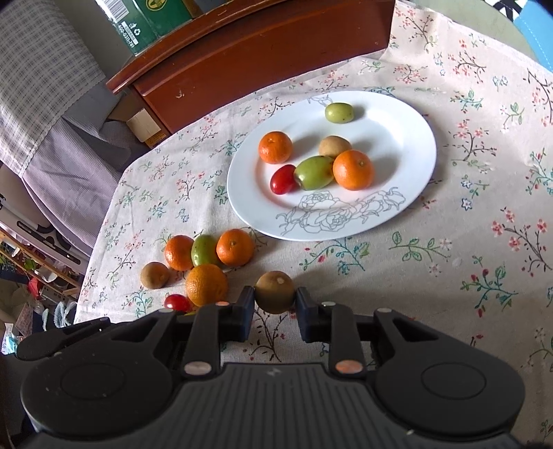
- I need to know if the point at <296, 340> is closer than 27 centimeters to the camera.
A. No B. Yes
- B
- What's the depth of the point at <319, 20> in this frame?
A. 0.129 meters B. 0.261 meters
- B
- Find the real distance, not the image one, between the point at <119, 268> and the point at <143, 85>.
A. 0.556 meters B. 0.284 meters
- B
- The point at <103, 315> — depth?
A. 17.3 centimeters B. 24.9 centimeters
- B
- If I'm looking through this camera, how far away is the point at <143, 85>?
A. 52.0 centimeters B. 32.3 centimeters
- B
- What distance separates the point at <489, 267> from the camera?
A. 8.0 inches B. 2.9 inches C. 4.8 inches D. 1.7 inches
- C
